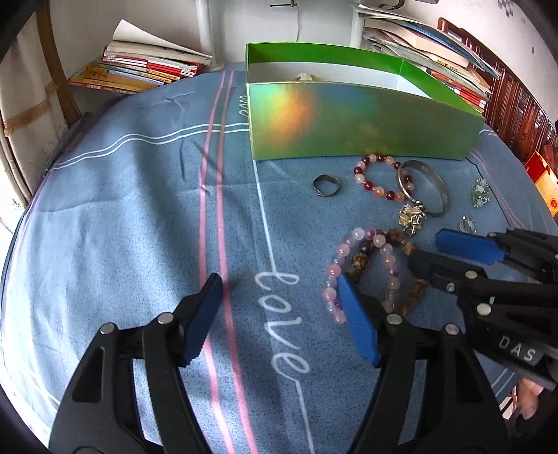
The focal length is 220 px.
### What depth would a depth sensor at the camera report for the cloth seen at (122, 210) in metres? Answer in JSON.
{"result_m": 0.155}

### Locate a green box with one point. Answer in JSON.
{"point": [363, 122]}

